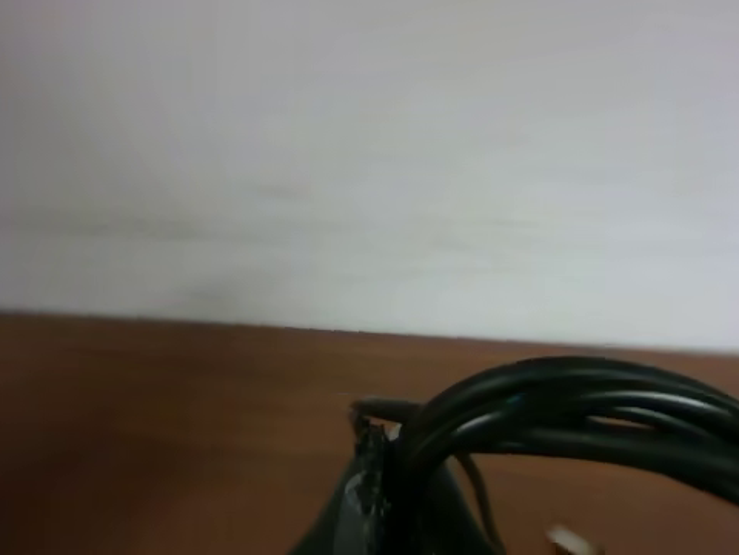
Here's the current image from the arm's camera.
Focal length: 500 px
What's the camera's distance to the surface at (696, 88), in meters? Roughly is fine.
0.34 meters
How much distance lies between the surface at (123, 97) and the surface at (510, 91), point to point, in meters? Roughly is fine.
0.32 meters
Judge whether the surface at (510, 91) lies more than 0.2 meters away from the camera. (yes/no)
yes
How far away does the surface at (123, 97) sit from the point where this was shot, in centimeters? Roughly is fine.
43 centimeters
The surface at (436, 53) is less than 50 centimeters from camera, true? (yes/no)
yes
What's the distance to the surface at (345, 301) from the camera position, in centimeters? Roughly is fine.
53 centimeters
